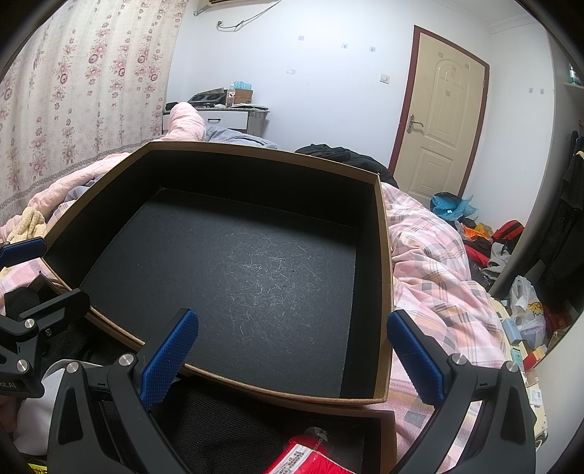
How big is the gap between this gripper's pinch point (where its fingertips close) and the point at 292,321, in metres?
0.07

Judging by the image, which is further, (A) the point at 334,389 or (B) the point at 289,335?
(B) the point at 289,335

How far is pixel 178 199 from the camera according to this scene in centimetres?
29.8

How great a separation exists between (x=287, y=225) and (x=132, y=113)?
1.86 m

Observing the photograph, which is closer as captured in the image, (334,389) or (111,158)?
(334,389)

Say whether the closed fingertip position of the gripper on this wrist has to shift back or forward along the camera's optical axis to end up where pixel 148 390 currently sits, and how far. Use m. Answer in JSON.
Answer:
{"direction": "back", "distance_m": 0.076}

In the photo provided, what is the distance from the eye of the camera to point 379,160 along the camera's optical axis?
1911 millimetres

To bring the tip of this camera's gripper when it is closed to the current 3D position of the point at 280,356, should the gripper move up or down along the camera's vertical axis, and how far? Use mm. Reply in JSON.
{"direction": "down", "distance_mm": 51}

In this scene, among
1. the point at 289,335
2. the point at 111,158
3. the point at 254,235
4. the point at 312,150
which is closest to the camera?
the point at 289,335

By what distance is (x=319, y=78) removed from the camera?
1573mm

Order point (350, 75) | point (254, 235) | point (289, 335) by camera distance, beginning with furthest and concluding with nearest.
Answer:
point (350, 75) > point (254, 235) > point (289, 335)

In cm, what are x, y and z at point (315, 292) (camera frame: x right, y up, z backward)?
(2.5, -4.2, -21.6)

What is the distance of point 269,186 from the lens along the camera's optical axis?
0.891 feet

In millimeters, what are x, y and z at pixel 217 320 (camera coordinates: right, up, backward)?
(-63, -63, -183)

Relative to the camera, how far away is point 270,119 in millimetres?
1865

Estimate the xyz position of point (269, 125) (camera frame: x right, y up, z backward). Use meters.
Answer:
(-0.196, 1.178, -1.901)

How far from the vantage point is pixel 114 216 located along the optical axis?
0.743ft

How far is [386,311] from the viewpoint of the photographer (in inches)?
4.85

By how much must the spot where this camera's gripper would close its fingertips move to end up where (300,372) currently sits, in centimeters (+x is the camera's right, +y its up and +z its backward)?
(0.8, -6.1, -3.0)

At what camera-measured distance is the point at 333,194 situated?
25.6cm

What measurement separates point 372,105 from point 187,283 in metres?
2.13

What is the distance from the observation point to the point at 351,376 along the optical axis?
0.14m

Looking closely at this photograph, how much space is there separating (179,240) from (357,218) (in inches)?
8.60

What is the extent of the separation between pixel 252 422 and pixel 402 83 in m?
2.35

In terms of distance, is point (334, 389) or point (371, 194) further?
point (371, 194)

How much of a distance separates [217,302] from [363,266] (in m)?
0.14

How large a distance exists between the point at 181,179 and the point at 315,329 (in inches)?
10.67
